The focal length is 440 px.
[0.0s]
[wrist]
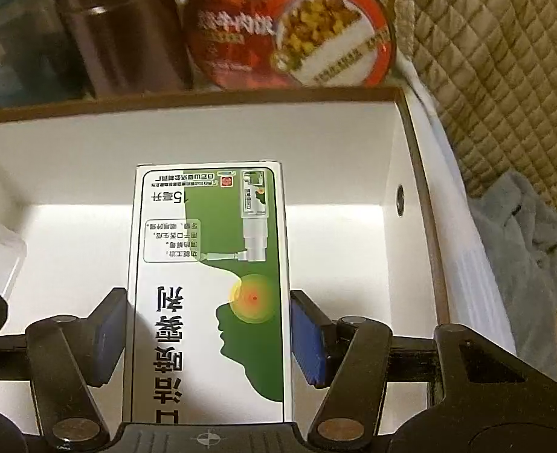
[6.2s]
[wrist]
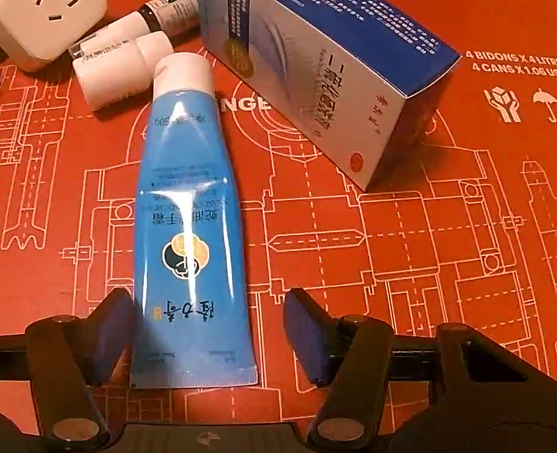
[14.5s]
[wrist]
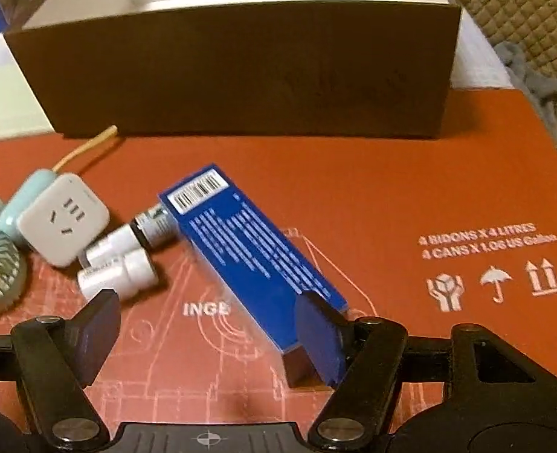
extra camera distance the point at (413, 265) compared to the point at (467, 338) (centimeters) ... 20
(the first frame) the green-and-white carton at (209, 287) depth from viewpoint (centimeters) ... 13
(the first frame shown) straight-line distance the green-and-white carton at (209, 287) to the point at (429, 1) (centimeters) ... 44
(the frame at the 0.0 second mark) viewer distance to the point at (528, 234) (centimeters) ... 53
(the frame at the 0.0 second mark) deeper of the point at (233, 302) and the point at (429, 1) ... point at (429, 1)
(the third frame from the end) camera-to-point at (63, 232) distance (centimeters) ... 36
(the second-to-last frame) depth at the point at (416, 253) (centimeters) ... 19
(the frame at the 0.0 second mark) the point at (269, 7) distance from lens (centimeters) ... 38
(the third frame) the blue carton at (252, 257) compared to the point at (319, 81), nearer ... blue carton at (252, 257)
